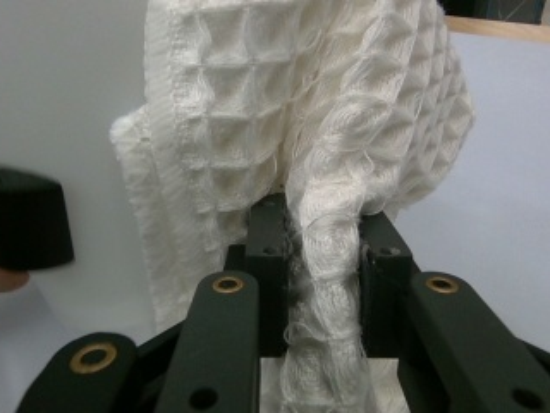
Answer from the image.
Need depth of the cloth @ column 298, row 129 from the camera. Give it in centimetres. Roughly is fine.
approx. 9 cm
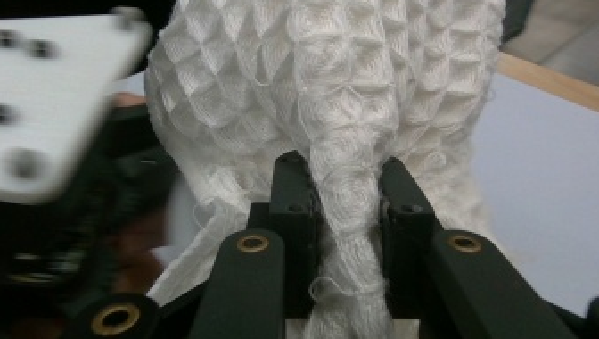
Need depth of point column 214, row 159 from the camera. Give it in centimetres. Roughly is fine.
approx. 12 cm
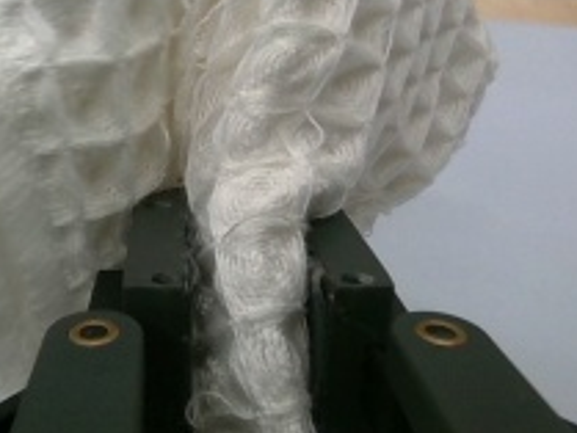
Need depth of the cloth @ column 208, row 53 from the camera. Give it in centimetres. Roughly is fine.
approx. 9 cm
